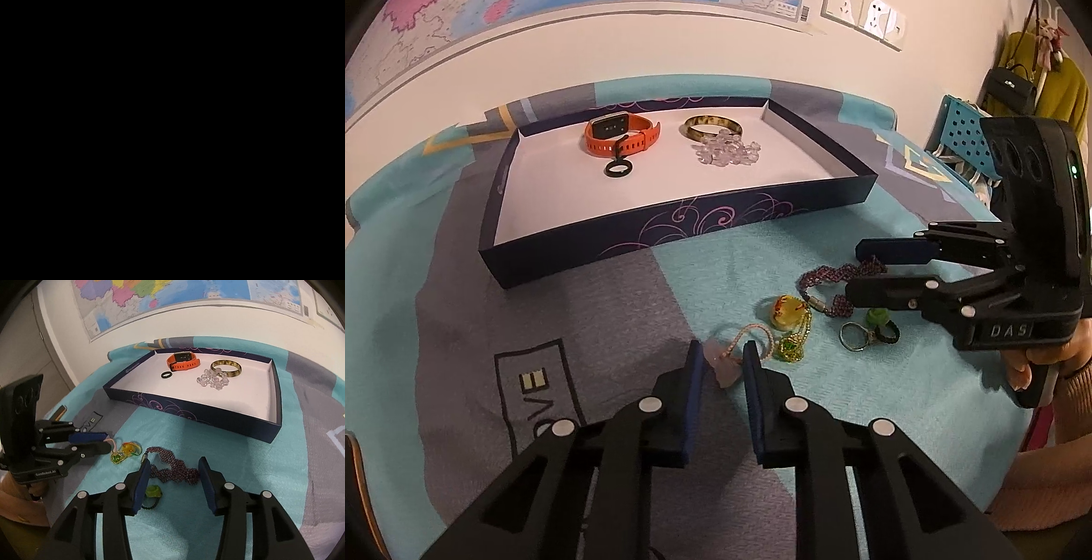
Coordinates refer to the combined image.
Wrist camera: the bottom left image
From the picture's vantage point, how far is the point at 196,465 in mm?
126

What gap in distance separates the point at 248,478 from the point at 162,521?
0.290 ft

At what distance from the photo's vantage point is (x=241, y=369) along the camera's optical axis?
203 mm

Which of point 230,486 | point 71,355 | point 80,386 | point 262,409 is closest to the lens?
point 230,486

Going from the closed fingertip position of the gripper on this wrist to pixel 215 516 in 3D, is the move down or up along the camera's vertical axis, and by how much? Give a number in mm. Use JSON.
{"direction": "down", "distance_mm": 38}

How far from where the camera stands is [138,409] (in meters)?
0.206

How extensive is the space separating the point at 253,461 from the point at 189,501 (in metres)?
0.074

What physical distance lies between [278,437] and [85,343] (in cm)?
98.1

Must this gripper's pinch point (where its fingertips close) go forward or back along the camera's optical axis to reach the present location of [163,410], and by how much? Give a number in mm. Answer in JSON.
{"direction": "forward", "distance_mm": 53}

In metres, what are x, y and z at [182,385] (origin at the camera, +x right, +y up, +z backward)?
(0.015, 0.075, -0.217)

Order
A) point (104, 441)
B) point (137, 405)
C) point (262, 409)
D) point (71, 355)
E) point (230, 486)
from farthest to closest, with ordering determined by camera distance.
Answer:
point (71, 355)
point (137, 405)
point (104, 441)
point (262, 409)
point (230, 486)

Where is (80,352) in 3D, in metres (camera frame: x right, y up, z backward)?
(-0.677, 0.554, -0.663)

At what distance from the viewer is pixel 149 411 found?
195 millimetres

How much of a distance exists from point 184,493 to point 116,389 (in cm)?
19.5

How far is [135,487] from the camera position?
0.253ft

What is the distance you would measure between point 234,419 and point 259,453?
46 millimetres

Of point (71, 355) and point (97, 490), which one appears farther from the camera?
point (71, 355)

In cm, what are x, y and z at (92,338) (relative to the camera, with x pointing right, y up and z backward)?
(-44.2, 49.7, -49.9)

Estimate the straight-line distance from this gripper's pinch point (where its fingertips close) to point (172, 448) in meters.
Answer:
0.023

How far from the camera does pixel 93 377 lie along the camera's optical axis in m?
0.411

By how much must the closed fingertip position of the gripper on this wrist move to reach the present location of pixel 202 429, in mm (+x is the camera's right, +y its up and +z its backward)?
(33, 36, -23)

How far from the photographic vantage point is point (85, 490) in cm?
12.9

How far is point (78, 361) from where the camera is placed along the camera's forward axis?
0.768m

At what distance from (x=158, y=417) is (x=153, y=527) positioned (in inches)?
5.35

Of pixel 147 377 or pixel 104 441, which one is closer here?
pixel 104 441

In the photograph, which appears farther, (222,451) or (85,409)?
(85,409)

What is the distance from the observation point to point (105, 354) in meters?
0.559
